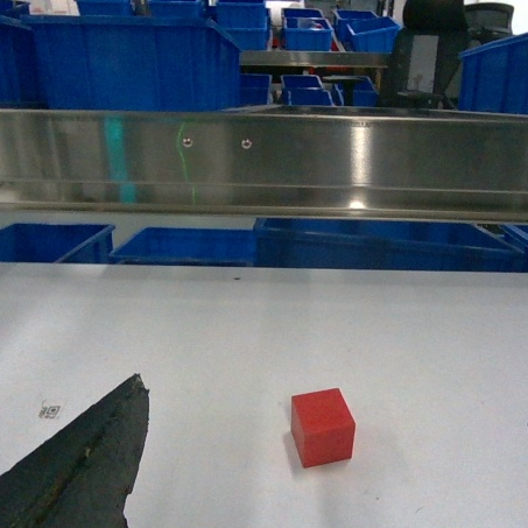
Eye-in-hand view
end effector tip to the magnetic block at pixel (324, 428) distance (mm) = 210
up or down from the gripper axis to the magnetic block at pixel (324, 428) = down
